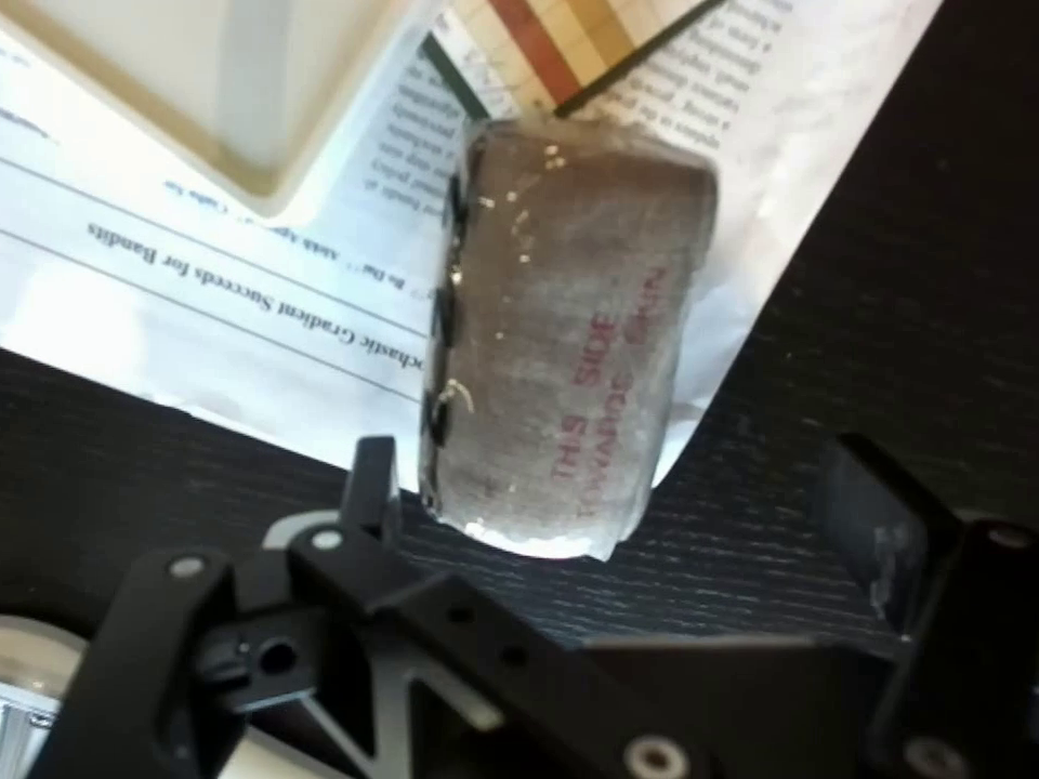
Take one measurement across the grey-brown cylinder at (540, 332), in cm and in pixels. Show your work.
Actual span ≈ 4.8 cm
Edges: (432, 317), (681, 352)
Span in pixels = √((681 − 432)² + (352 − 317)²) = 251 px
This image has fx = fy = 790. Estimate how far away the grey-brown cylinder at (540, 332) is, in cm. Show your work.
Distance from the camera = focal length × actual span / span in pixels = 790 × 4.8 / 251 = 15.1 cm
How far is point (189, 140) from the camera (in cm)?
15.6
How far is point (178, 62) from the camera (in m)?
0.15
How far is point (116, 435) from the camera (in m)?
0.20
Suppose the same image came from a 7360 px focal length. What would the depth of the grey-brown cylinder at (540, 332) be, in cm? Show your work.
Distance from the camera = focal length × actual span / span in pixels = 7360 × 4.8 / 251 = 140.7 cm
